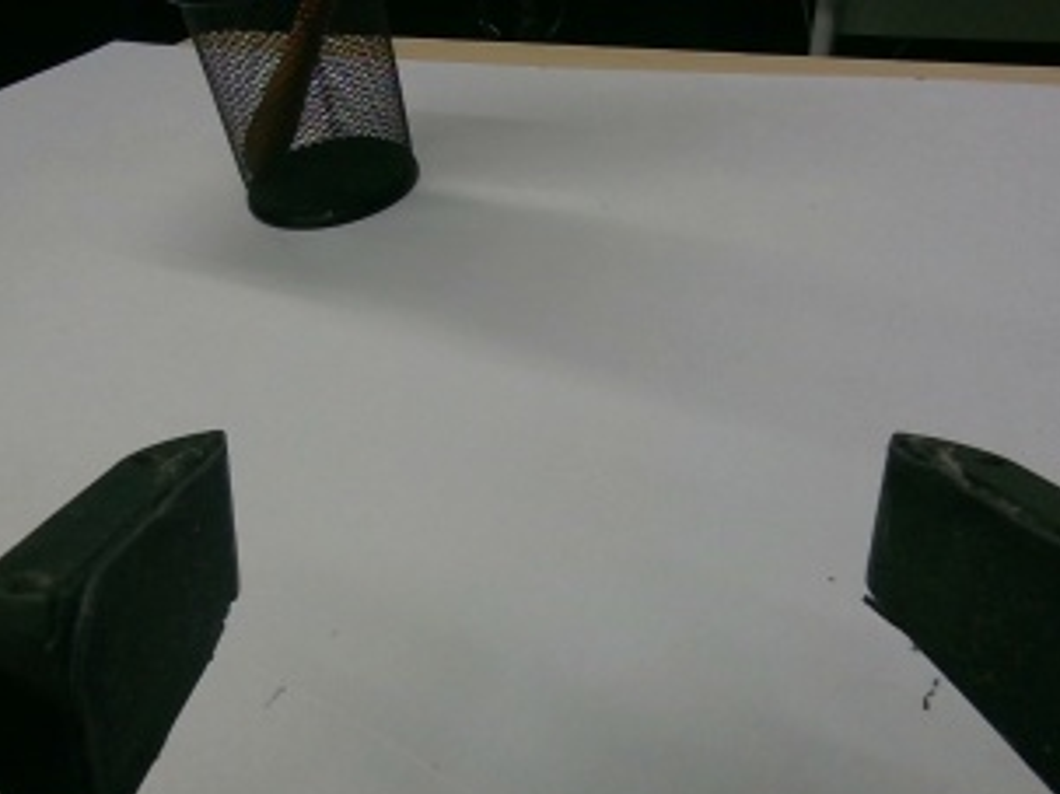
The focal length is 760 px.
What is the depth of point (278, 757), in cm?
16.4
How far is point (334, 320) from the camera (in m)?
0.282
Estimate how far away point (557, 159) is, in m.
0.355
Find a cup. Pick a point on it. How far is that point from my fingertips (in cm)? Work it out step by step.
Where the fingertips would meet: pixel (545, 463), depth ~ 11.2 cm
Cup: pixel (302, 120), depth ~ 30.6 cm
Forward = object depth - fingertip depth = 30.6 - 11.2 = 19.4 cm
Right of the fingertips ~ -8.2 cm
Down from the fingertips ~ -12.7 cm
Distance = sqrt(forward**2 + right**2 + down**2) = sqrt(19.4**2 + (-8.2)**2 + (-12.7)**2) = 24.6 cm
